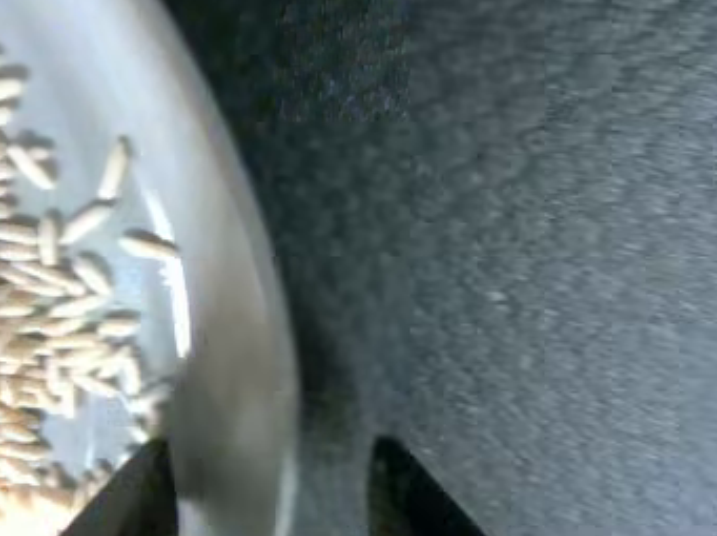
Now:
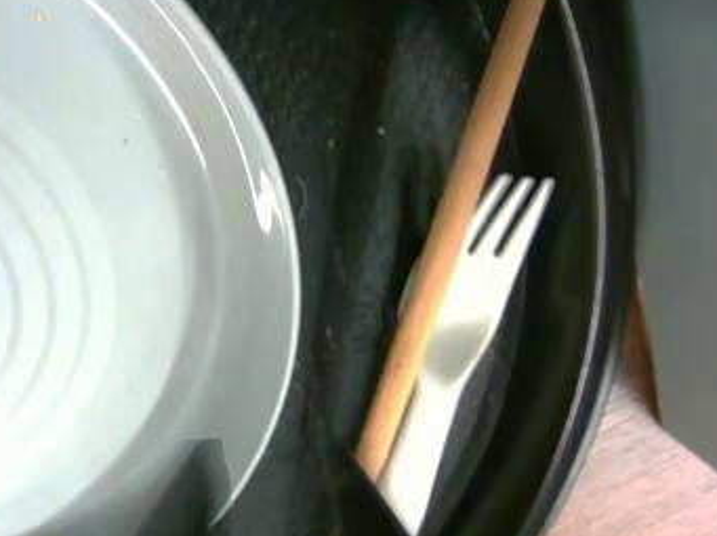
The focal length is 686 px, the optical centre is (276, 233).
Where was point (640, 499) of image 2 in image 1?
out of view
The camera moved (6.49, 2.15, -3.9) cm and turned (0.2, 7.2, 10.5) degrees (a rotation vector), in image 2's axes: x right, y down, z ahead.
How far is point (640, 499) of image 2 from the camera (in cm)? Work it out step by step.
Same point in image 1: out of view, so can't triangulate
Depth by eye ≈ 23.5 cm
